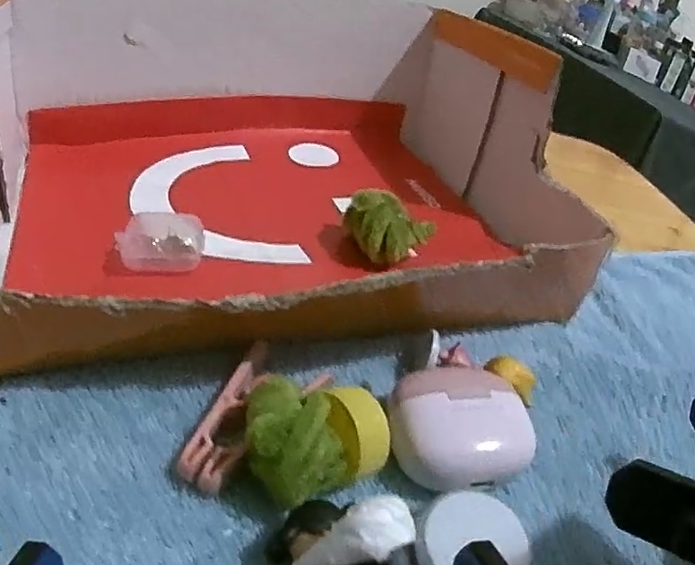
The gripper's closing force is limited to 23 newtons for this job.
Q1. Which of the surface at 185,366 and the green pom at 381,227 is at the front, depth-wise?
A1. surface at 185,366

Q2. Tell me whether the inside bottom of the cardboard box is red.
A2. Yes, it is red.

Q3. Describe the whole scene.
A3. An open cardboard box with a red and white interior holds a small clear container and a fuzzy green object. In front of it, on a blue fuzzy cloth, are a pink claw-like clip, another green fuzzy item, a yellow round object, a pale pink case and a few other small things. Dark gripper parts show at the edges, and a cluttered dark surface is visible in the background.

Q4. what is distance of the cardboard box at 257,313 to the camera
Give it in cm. Round it. Just the number.
A4. 17

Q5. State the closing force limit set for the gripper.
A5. The gripper's closing force limit is 23 newtons.

Q6. Which lies at the greater depth: the surface at 660,353 or the surface at 405,40?
A6. surface at 405,40

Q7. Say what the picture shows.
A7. An open cardboard box with a couple of items inside sits on a blue fuzzy cloth, with several more small objects in front of it.

